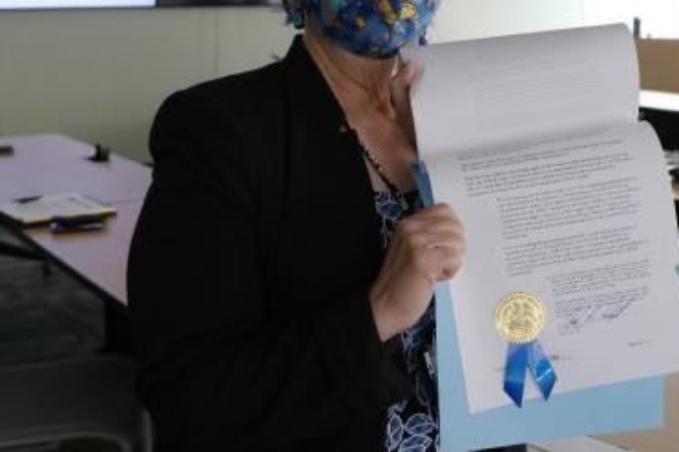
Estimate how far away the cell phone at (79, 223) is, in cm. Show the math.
Opposite edges: (50, 226), (107, 221)
Real span parallel to the image plane ≈ 18.4 cm
Span in the image = sqrt((107 - 50)^2 + (226 - 221)^2) = 57 px
Focal length ≈ 950 px
Distance from the camera = focal length * real span / span in the image = 950 * 18.4 / 57 = 306.7 cm
